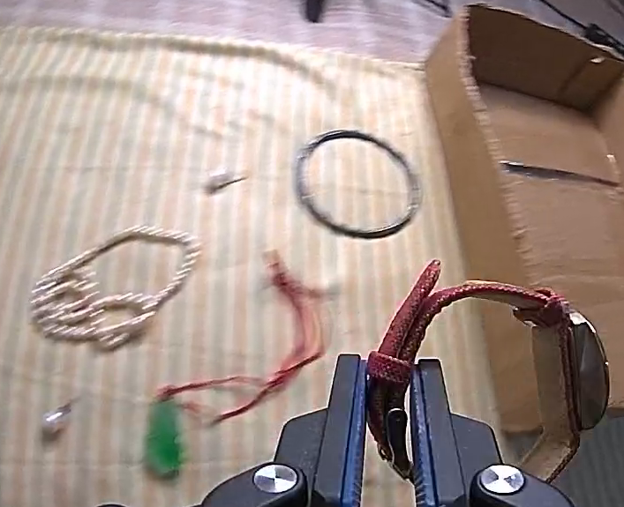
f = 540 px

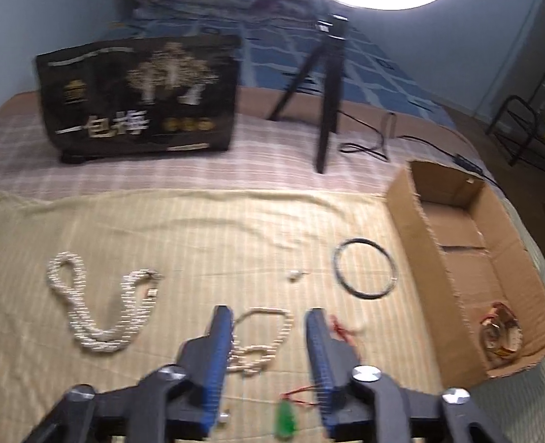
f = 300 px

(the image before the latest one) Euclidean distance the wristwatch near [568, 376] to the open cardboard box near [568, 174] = 27.3 centimetres
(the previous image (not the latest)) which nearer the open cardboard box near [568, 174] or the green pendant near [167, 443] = The green pendant
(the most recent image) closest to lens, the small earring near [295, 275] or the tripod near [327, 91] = The small earring
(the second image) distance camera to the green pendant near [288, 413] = 19.6 centimetres
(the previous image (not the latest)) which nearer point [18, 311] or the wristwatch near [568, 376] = The wristwatch near [568, 376]
